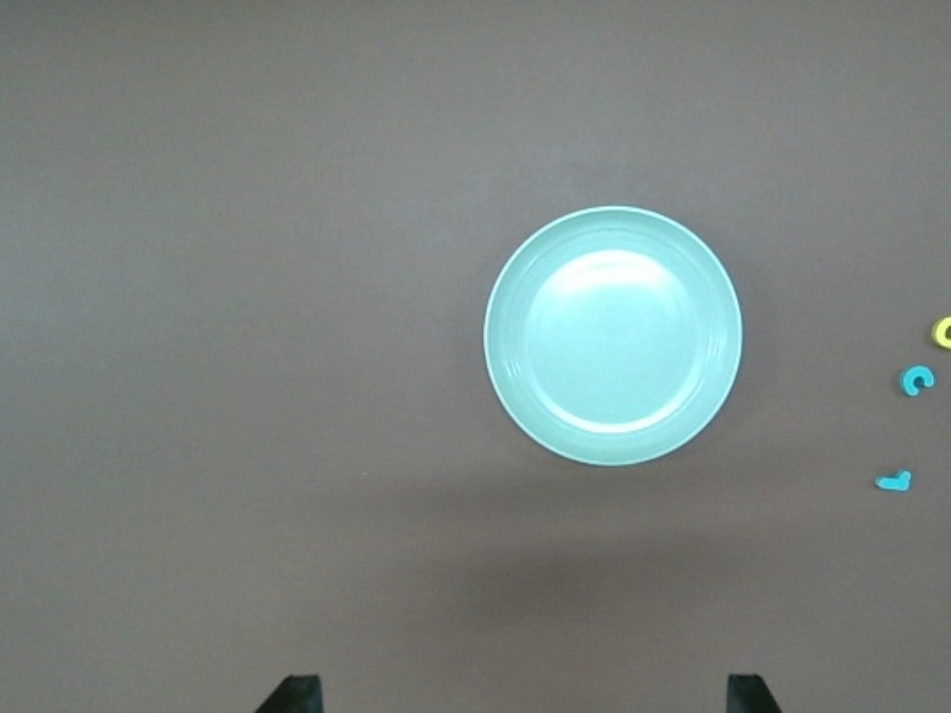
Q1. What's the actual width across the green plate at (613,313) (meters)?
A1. 0.197 meters

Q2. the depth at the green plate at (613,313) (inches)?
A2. 21.3 inches

